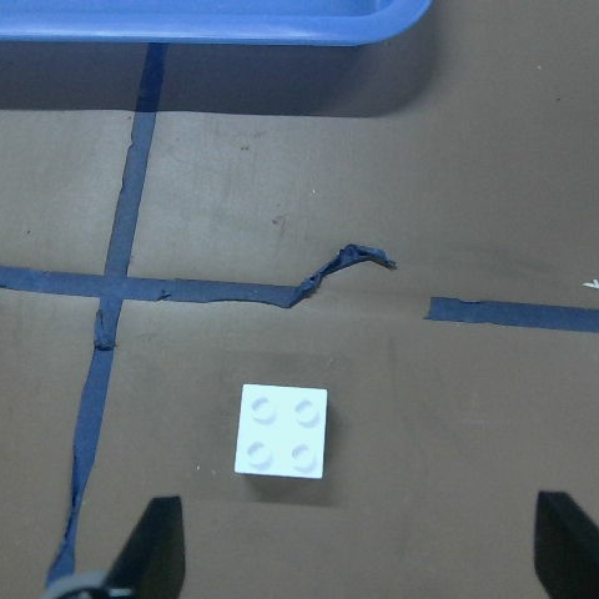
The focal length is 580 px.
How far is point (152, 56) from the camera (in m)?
0.281
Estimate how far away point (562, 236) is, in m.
0.253
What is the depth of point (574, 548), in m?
0.123
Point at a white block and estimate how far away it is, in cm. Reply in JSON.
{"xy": [281, 418], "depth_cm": 21.2}
